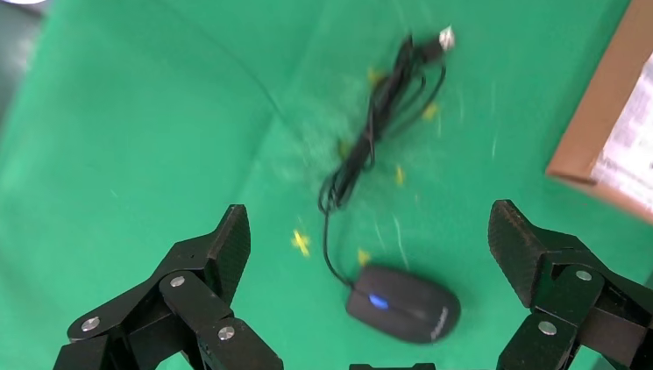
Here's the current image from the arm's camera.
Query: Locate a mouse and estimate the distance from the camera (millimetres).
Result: [404, 303], 321 mm
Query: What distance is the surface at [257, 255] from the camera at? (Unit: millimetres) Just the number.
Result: 305
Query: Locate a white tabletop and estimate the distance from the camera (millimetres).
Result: no white tabletop in this image
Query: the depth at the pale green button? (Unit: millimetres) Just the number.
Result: no pale green button in view
